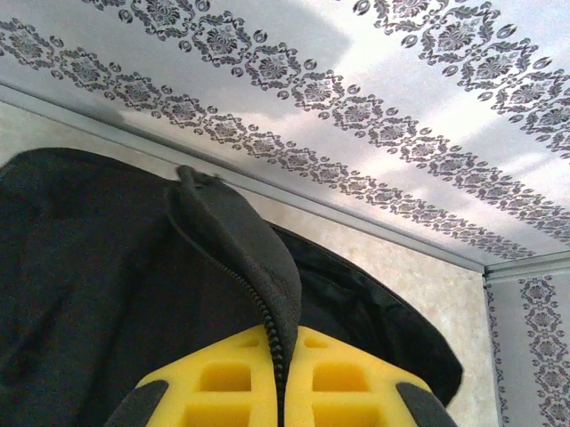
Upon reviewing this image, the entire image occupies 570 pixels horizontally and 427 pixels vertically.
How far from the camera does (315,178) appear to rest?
22.67 inches

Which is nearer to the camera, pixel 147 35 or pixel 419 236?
pixel 147 35

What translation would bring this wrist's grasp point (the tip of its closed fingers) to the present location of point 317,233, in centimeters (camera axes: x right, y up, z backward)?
(6.5, 0.5, -51.0)

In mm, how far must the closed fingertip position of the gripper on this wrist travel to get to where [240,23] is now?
323

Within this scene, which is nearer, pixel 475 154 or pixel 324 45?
pixel 324 45

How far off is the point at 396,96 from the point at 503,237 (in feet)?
1.590

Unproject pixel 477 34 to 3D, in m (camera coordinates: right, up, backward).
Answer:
(0.180, 0.165, -0.314)

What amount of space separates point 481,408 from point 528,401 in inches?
5.63

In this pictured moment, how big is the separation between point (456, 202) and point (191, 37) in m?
0.493

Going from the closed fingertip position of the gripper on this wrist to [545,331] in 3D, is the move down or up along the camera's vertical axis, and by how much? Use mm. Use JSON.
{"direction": "down", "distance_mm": 214}

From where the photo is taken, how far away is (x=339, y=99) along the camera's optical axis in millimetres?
406

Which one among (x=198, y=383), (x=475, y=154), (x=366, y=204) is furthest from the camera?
(x=366, y=204)

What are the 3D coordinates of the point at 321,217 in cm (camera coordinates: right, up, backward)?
(7.4, -0.2, -62.2)

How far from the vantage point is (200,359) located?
2.85 inches

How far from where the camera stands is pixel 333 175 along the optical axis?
0.565 metres

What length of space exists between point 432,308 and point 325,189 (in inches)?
13.09

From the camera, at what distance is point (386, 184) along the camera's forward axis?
572 mm

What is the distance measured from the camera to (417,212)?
649 mm

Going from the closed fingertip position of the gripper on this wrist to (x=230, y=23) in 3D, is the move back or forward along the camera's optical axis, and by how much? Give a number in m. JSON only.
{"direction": "forward", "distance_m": 0.237}

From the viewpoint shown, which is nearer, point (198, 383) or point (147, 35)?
point (198, 383)

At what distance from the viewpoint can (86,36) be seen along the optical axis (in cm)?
35.9

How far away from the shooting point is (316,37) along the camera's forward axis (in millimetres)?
335

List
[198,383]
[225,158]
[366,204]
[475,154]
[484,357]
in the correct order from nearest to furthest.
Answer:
1. [198,383]
2. [475,154]
3. [225,158]
4. [366,204]
5. [484,357]

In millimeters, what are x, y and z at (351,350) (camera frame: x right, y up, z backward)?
(16, -29, -77)

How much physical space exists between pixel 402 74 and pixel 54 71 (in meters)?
0.396

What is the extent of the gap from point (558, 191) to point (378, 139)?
0.314m

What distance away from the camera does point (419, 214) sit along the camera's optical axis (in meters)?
0.660
